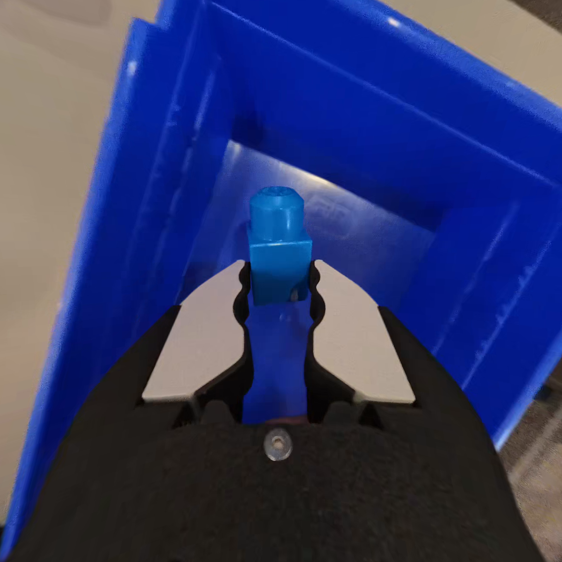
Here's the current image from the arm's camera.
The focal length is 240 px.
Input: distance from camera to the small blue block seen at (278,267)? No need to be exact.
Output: ~12 cm.
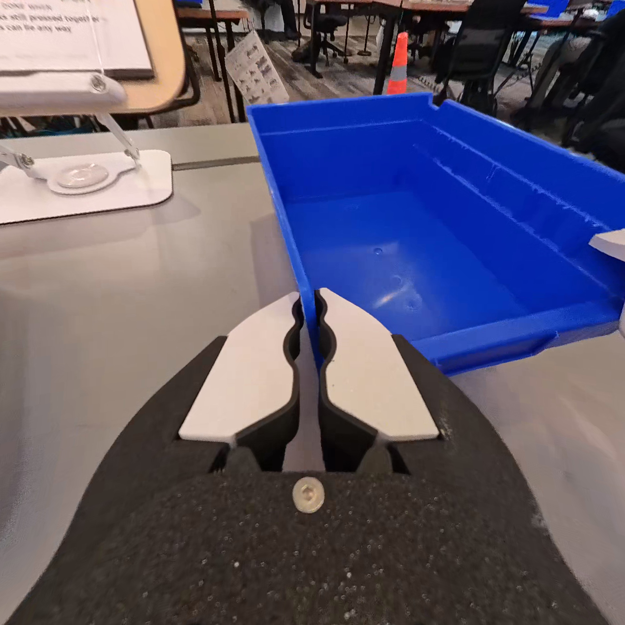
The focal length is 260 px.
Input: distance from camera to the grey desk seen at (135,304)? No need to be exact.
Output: ~25 cm.
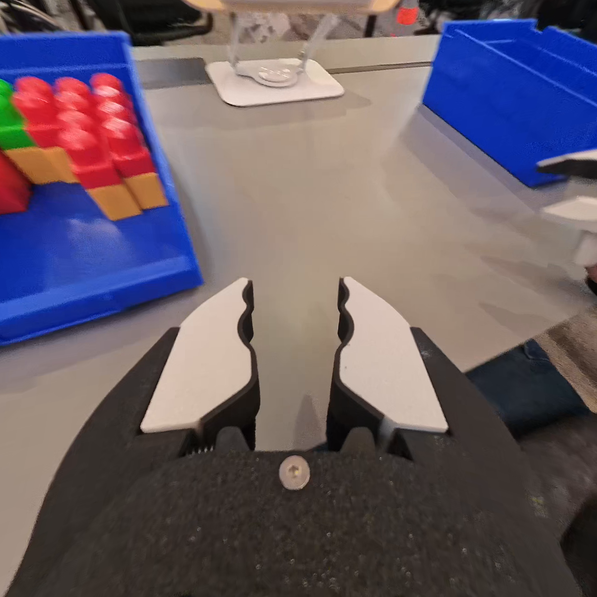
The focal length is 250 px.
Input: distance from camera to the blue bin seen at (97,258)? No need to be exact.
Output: ~25 cm.
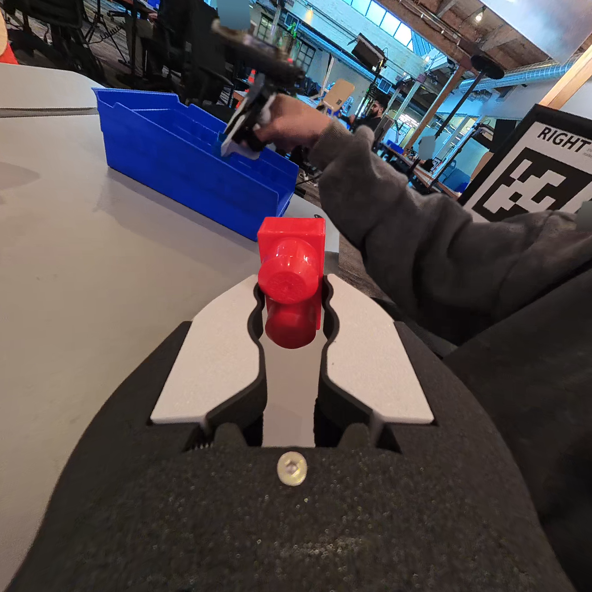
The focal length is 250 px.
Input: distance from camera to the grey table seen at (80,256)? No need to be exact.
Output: ~27 cm.
